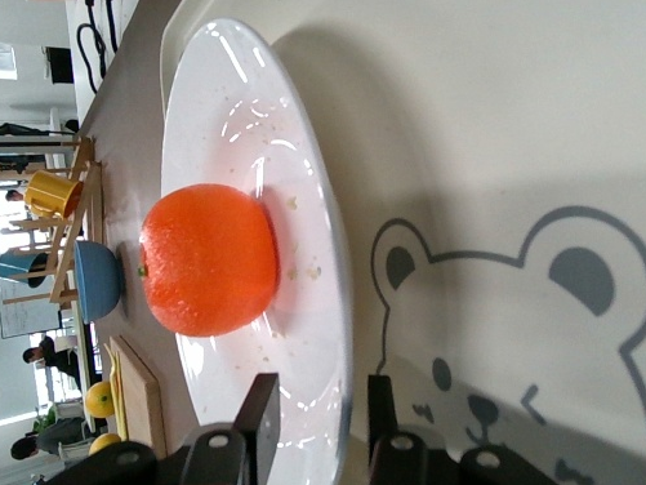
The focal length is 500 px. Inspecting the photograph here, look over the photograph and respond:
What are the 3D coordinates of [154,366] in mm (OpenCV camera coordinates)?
(-210, 155, 642)

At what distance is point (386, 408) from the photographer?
13.7 cm

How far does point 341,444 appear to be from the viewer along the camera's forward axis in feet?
0.535

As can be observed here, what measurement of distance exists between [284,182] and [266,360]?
105 millimetres

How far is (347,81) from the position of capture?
0.638 ft

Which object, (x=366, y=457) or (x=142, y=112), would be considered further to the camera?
(x=142, y=112)

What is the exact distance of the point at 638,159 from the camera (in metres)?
0.102

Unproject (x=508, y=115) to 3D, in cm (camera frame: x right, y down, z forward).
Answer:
(5.0, -3.4, 13.0)

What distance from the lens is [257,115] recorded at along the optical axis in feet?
0.791

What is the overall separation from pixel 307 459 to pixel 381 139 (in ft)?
0.434

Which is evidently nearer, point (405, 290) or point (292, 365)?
point (405, 290)

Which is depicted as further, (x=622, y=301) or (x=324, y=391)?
(x=324, y=391)

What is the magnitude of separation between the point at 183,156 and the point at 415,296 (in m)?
0.187

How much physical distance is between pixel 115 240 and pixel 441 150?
0.765m

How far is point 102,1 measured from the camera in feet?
2.381

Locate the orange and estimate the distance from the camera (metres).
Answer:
(210,261), 0.232 metres

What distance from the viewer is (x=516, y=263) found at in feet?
0.438

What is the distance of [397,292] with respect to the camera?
0.181 meters
